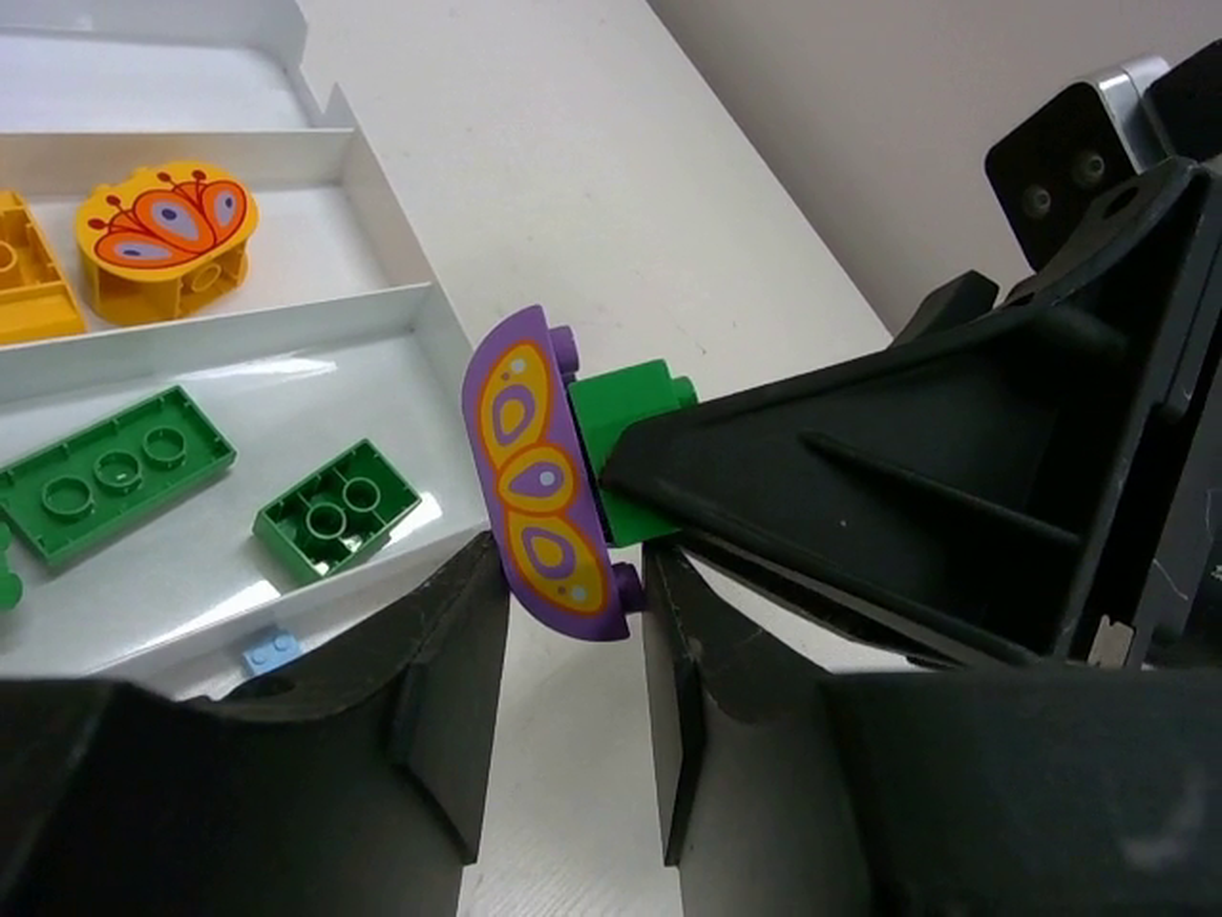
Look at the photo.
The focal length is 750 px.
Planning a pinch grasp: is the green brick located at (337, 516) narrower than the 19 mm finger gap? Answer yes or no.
No.
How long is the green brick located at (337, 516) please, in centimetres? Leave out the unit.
5.0
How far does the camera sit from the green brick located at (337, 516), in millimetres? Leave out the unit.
260
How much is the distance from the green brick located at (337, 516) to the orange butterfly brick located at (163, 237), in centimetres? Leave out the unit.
11.3
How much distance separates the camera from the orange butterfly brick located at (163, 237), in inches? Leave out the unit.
10.0
